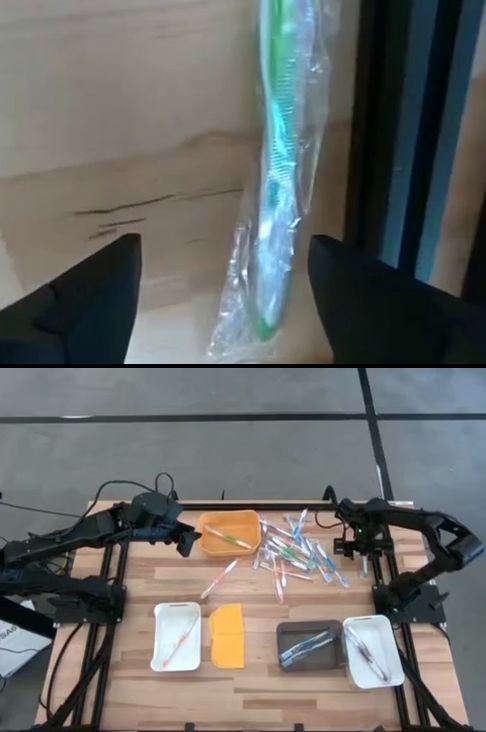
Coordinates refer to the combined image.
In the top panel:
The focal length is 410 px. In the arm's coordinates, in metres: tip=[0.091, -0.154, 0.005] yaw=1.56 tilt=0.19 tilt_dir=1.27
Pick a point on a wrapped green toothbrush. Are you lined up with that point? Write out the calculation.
Wrapped green toothbrush: at (279, 142)
Where the gripper would land: (209, 215)
Gap right in the picture ≈ 0.019 m
Gap up in the picture ≈ 0.023 m
Picture right, in the arm's axes = (cos(yaw), sin(yaw)) = (cos(1.56), sin(1.56)) = (0.011, 1.000)
Picture up, in the arm's axes = (-sin(yaw), cos(yaw)) = (-1.000, 0.011)
Move = gap right · picture right + gap up · picture up = 0.019 · (0.011, 1.000) + 0.023 · (-1.000, 0.011) = (-0.023, 0.019) m
Goal = tip + move = (0.091, -0.154) + (-0.023, 0.019) = (0.068, -0.135) m
Distance to move = √((-0.023)² + 0.019²) = 0.030 m
Lined up (within 0.02 m)? 0.030 ≥ 0.02, so no
